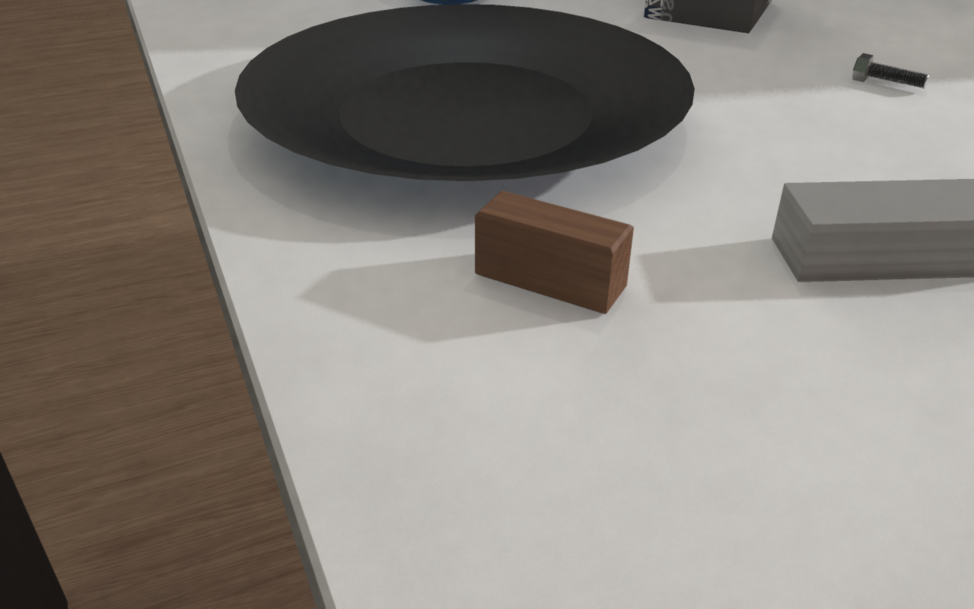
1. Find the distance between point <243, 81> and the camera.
40.7 centimetres
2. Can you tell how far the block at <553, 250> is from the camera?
29.2 centimetres
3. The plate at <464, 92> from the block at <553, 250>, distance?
17.6 centimetres
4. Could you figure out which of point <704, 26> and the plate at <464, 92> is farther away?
point <704, 26>
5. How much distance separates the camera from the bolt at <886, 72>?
45.6 centimetres
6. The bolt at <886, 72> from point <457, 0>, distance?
26.0 centimetres
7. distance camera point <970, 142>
40.7 centimetres
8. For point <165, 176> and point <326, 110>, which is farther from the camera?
point <165, 176>
